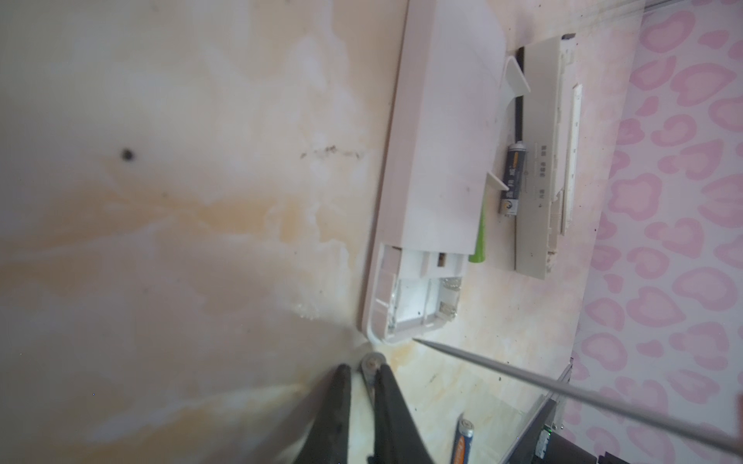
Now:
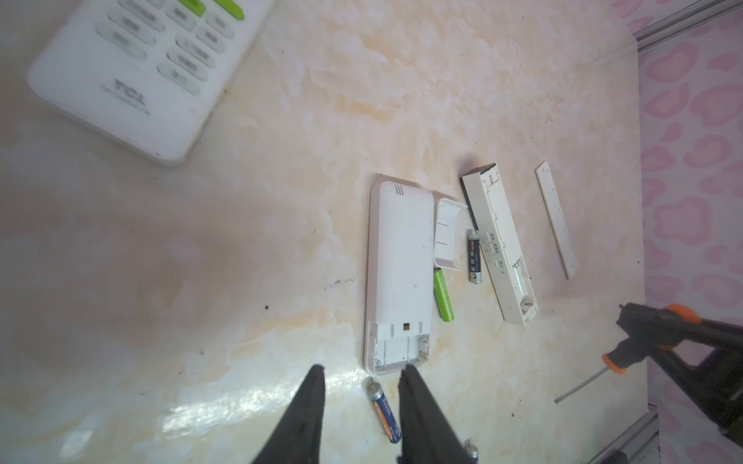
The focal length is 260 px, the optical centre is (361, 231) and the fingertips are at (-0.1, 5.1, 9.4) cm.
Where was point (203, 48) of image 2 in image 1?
out of view
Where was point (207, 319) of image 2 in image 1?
out of view
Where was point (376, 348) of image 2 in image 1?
[392, 294]
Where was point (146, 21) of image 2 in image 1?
out of view
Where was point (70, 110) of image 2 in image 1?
out of view
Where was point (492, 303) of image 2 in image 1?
[510, 247]
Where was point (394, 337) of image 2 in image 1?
[424, 275]
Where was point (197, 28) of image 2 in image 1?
out of view
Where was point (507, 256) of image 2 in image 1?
[555, 182]
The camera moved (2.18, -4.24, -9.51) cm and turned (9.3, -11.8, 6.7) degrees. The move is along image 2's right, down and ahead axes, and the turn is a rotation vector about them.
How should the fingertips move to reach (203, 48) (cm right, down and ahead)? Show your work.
Same point in image 1: out of view, so can't triangulate
Depth by eye: about 13.1 cm
Right of the camera: about -8.0 cm
Down from the camera: about -8.7 cm
Offset = (right, down, depth) - fingertips = (-8.0, -8.7, 13.1) - (-0.1, 5.1, 9.4) = (-7.9, -13.8, 3.7) cm
Between the fingers? no
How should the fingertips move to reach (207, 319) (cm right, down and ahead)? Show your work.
Same point in image 1: out of view, so can't triangulate
Depth by eye: about 13.8 cm
Right of the camera: about -8.2 cm
Down from the camera: about 4.3 cm
Offset = (right, down, depth) - fingertips = (-8.2, 4.3, 13.8) - (-0.1, 5.1, 9.4) = (-8.1, -0.8, 4.4) cm
Between the fingers? no
